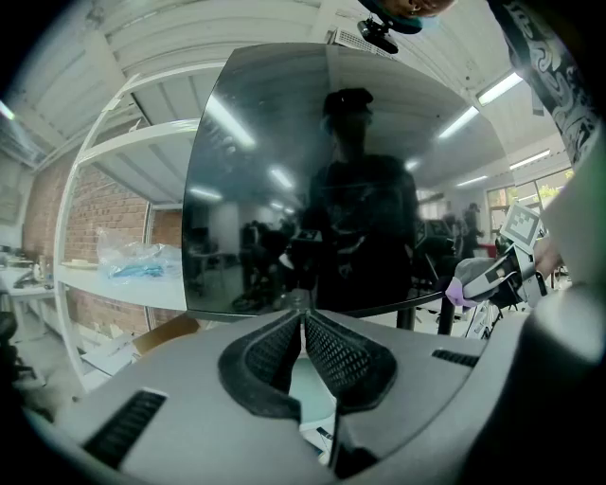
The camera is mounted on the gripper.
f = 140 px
<question>How distant is the screen at (331,171) from pixel (291,269) (centimetres)? No need to be exact. Return JSON.</question>
<answer>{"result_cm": 15}</answer>
<question>How far from the camera would you say the screen at (331,171) is (centimetres)? No need to be exact. Return JSON.</question>
<answer>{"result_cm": 19}</answer>
<question>Estimate the real-world distance between pixel (240,204) and pixel (194,178). (Unit: centimetres) No need to be exact. Return JSON.</question>
<answer>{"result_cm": 10}</answer>
<question>Estimate depth: pixel (291,269). (Unit: centimetres) No need to be exact. Return JSON.</question>
<answer>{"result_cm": 19}</answer>
